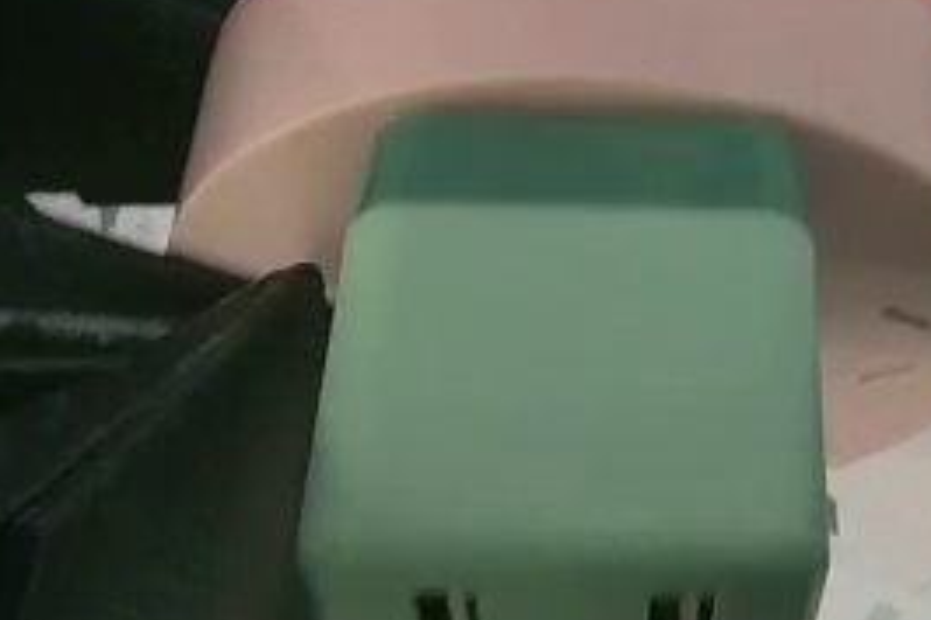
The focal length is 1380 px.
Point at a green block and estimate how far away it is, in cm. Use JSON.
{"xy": [565, 485], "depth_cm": 10.3}
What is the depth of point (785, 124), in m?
0.130
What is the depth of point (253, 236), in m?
0.147
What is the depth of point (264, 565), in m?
0.126
